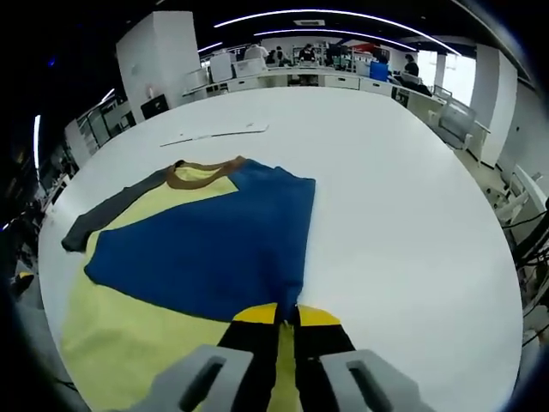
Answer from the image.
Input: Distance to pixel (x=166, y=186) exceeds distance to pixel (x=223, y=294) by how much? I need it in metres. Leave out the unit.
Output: 0.112
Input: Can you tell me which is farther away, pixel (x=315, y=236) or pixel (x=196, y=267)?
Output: pixel (x=315, y=236)
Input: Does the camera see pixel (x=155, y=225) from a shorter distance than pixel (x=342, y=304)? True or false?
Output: false
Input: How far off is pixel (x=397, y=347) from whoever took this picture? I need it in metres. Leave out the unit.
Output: 0.092
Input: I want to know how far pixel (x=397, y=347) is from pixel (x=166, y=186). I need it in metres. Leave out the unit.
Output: 0.339
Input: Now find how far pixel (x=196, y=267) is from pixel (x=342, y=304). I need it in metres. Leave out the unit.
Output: 0.123
